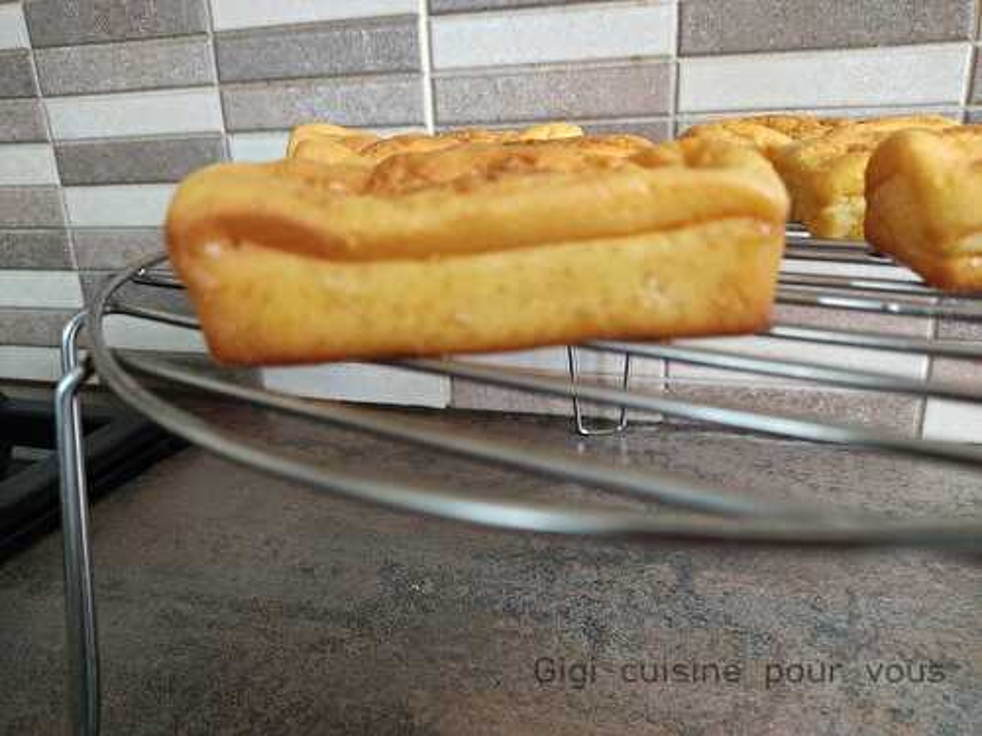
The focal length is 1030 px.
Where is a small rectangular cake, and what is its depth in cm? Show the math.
Pixel: (839, 173)
Endpoints: (792, 216), (939, 116)
Size in pixels = √((939 − 792)² + (216 − 116)²) = 178 px
Actual size ≈ 4.1 cm
Depth = focal length × actual size / size in pixels = 1030 × 4.1 / 178 = 23.7 cm
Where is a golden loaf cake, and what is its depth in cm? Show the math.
Pixel: (480, 248)
Endpoints: (173, 260), (780, 230)
Size in pixels = √((780 − 173)² + (260 − 230)²) = 608 px
Actual size ≈ 10.7 cm
Depth = focal length × actual size / size in pixels = 1030 × 10.7 / 608 = 18.1 cm
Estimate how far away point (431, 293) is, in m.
0.182
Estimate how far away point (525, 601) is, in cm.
28.8
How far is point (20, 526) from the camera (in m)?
0.318
